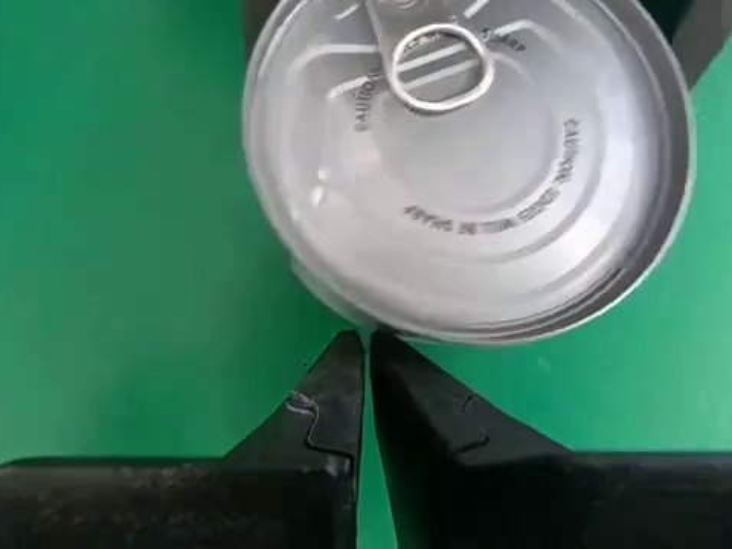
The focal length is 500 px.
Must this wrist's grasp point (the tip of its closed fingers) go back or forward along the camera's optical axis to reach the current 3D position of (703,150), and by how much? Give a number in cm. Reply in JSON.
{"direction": "forward", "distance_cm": 2.7}

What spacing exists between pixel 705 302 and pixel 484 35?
0.288 ft

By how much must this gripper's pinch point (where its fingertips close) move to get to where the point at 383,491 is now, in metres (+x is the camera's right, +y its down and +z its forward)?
(0.001, 0.031, 0.004)

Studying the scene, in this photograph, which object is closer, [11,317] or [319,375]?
[319,375]

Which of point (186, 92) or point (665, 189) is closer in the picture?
point (665, 189)

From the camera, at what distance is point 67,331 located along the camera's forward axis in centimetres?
11.1

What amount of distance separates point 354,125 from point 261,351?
0.183 ft

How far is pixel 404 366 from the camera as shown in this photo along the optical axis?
0.278 feet

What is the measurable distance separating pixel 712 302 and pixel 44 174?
170 millimetres

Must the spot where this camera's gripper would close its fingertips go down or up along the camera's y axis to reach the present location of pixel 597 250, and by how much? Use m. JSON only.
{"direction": "up", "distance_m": 0.023}

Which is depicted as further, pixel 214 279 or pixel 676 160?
pixel 214 279

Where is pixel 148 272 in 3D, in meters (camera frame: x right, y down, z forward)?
(-0.053, -0.001, 0.116)

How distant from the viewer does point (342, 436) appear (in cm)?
6.1

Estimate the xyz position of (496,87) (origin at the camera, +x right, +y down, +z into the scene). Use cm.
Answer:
(2.5, -3.6, 9.7)

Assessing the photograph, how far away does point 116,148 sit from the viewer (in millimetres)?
120

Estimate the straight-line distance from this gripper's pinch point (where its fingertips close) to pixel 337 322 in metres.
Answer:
0.01

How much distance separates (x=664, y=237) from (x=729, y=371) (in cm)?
5.7

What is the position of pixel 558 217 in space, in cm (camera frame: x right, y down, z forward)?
(3.6, -1.1, 9.4)

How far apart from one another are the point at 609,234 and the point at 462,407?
0.05 m

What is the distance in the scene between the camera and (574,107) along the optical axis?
0.318 ft

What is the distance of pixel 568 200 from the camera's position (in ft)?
0.31

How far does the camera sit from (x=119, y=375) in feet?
0.36

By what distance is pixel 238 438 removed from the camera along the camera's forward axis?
0.11 meters

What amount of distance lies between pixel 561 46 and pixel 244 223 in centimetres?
7.8

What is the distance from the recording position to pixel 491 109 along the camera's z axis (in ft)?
0.32
